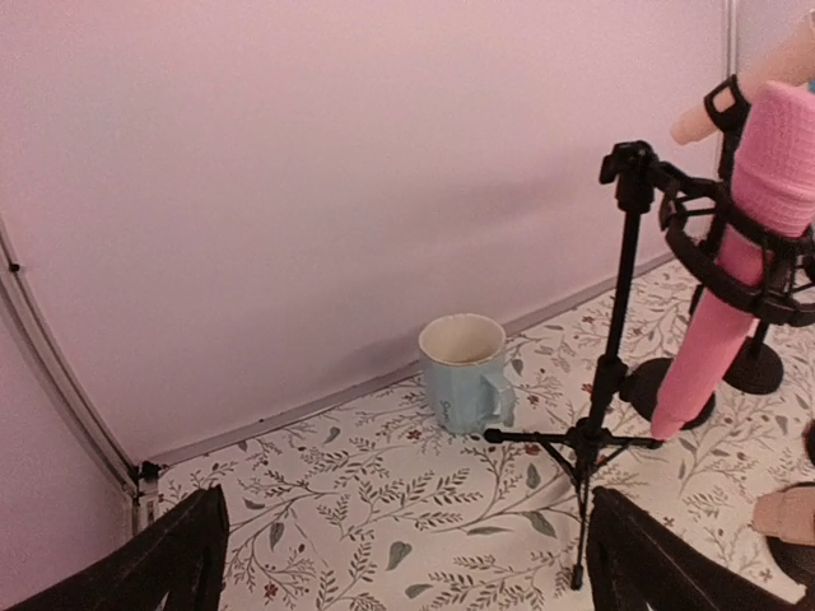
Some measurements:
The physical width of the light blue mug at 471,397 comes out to 8 cm.
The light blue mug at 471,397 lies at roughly 40 cm from the camera.
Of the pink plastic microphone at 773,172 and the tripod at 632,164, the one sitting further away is the tripod.
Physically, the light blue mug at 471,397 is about 13 cm in length.
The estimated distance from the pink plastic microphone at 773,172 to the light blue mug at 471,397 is 32 cm.
